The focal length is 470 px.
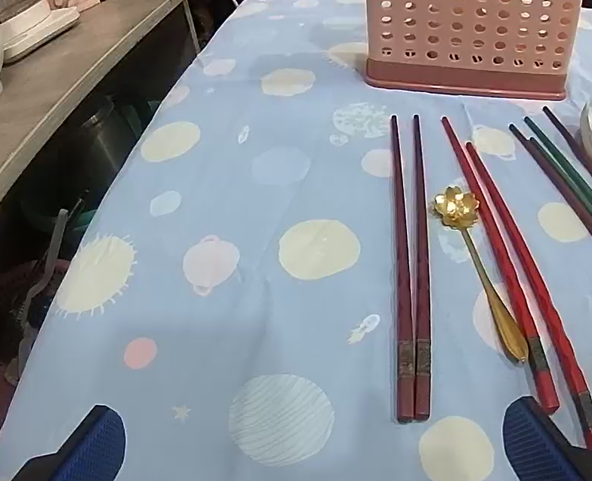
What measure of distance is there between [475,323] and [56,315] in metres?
0.25

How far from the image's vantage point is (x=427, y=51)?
0.35 m

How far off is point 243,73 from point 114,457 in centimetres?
39.5

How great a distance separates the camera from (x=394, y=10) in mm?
336

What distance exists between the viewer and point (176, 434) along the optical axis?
202mm

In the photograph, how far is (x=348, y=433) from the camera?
192mm

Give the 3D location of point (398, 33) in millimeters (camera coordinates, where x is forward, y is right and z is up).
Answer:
(349, 82, 171)

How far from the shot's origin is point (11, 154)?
32.6 centimetres

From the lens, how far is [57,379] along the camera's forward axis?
232mm

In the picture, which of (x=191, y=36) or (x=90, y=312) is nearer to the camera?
(x=90, y=312)

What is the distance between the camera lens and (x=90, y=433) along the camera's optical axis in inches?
3.66

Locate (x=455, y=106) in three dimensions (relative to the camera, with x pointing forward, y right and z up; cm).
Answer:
(35.5, 13.0, 11.1)

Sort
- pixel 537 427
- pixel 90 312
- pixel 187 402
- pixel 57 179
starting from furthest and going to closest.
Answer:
pixel 57 179, pixel 90 312, pixel 187 402, pixel 537 427

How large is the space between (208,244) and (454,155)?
0.590 feet

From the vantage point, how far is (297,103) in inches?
14.91

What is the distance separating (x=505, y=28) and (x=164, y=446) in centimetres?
37.6

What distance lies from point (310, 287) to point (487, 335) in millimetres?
97

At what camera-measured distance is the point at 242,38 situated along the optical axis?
499 millimetres

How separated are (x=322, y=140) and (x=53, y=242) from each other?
42.3 centimetres

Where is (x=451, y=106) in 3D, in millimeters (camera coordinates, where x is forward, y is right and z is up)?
(356, 127, 112)

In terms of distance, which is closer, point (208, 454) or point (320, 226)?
point (208, 454)

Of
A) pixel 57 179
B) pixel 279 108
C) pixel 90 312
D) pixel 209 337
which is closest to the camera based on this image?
pixel 209 337

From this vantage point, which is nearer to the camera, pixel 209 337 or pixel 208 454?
pixel 208 454
